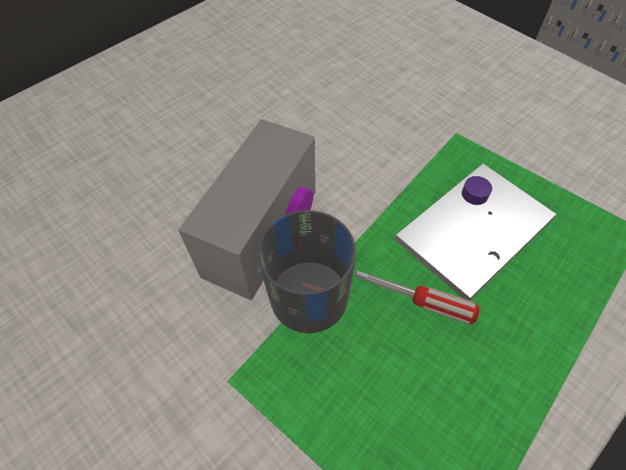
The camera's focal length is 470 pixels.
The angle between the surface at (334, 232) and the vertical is 1 deg.
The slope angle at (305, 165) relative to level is 90 deg.
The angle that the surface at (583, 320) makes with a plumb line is 90 deg.
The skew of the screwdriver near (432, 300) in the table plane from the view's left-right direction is 22 deg.
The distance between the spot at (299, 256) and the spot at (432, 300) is 11.8 centimeters.
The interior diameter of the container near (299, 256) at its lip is 6.8 centimeters.
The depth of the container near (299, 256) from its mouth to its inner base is 7.5 centimeters.
